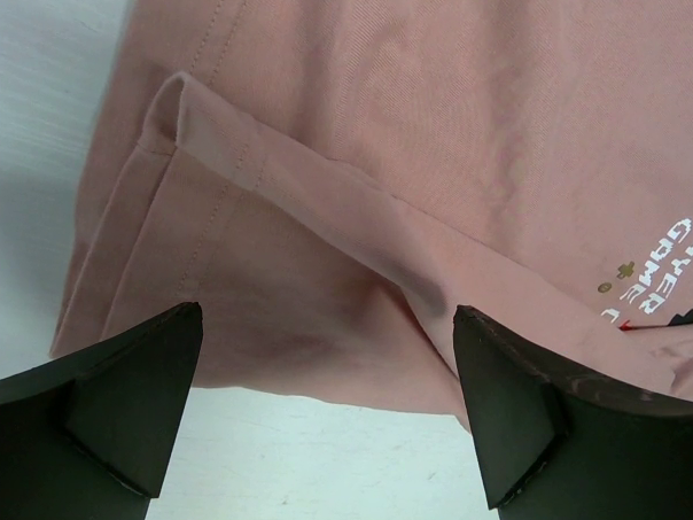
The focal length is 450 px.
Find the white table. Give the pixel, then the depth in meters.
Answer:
[327, 466], 0.256 meters

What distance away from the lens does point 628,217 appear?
226mm

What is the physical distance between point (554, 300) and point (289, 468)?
0.168 m

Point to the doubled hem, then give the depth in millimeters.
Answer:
(327, 214), 147 millimeters

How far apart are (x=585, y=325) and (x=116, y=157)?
23.7 centimetres

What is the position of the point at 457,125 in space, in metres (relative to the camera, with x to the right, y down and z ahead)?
(0.042, -0.051, 0.172)

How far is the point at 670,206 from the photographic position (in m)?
0.231

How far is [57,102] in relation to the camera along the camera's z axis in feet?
0.424

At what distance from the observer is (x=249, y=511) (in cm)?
25.5

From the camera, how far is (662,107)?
198 millimetres

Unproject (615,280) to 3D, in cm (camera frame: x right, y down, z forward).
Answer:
(14.8, 1.1, 24.8)

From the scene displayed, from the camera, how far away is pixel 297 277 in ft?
0.556

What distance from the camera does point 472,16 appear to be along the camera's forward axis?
153 millimetres

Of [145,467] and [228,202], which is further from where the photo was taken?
[228,202]

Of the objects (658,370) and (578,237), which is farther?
(658,370)

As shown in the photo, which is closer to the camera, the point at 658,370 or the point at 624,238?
the point at 624,238

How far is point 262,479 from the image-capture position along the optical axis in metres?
0.244

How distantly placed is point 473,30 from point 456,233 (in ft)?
0.255

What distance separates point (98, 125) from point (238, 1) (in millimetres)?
56
